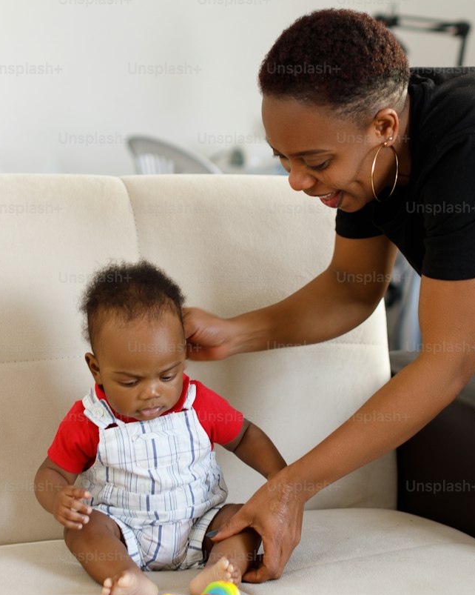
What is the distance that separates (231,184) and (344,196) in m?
0.36

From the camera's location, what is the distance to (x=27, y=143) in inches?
142

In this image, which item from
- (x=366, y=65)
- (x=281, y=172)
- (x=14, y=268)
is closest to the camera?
(x=366, y=65)

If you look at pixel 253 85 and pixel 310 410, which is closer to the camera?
pixel 310 410

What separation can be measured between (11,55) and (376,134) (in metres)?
2.50

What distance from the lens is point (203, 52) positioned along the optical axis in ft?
12.5

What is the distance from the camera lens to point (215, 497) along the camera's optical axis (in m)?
1.50

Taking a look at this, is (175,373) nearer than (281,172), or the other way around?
(175,373)

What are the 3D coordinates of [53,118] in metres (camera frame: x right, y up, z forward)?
(-0.67, 0.65, 3.62)

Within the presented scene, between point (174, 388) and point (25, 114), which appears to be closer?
point (174, 388)

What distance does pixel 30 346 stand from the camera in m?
1.52

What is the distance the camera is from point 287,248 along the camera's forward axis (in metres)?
1.71

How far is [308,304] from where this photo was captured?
5.35ft

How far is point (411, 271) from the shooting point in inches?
122

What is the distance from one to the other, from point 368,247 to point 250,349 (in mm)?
255

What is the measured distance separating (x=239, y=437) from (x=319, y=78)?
56 centimetres

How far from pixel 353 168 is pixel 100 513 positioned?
23.6 inches

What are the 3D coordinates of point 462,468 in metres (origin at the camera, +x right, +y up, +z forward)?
(0.36, -0.27, 1.58)

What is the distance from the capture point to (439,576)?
1.36 metres

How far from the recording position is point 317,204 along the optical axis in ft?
5.72

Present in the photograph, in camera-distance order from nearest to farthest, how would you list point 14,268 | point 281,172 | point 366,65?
point 366,65
point 14,268
point 281,172

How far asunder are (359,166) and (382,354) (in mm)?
517

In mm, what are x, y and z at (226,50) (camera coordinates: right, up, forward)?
(-44, 954, 3834)
